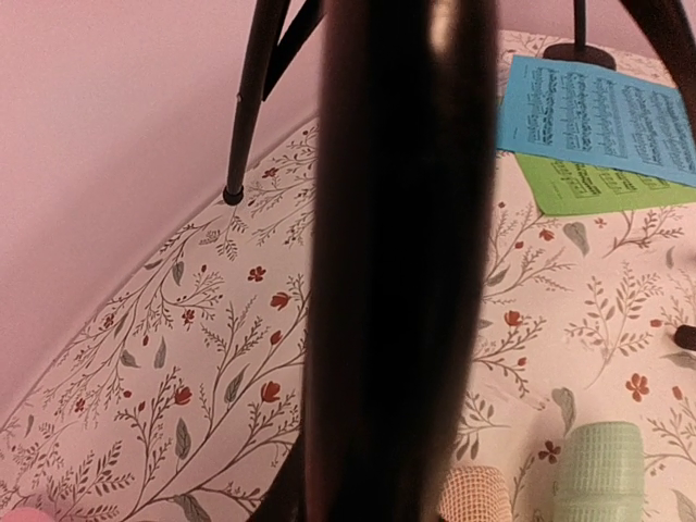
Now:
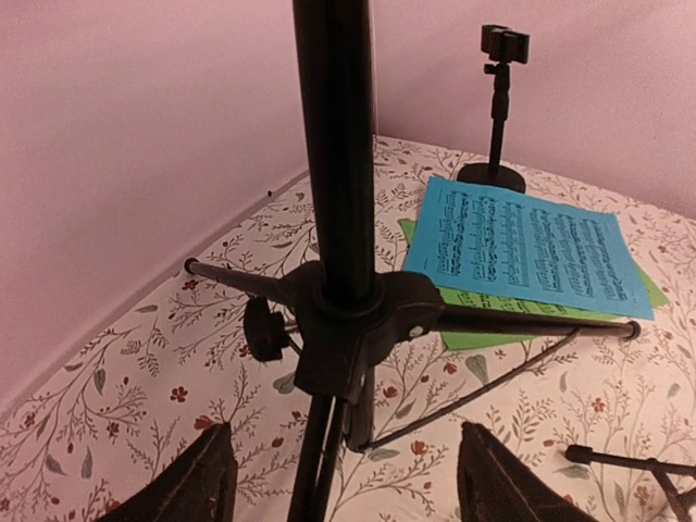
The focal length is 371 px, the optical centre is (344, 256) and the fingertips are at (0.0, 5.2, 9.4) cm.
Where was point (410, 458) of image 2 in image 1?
[504, 329]
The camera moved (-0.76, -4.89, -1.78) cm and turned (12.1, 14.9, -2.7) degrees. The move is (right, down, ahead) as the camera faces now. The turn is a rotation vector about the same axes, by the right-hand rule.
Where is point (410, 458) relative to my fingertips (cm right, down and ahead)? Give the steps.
Match in image 1: (504, 329)
Lens distortion: too large to triangulate
Depth by eye ≈ 23.7 cm
Right of the camera ≈ 4.7 cm
Down from the camera ≈ 14.5 cm
From the fingertips = (right, down, depth) − fingertips = (4.7, 14.5, 23.7) − (0.0, 5.2, 9.4) = (4.7, 9.3, 14.3) cm
Between the fingers? no
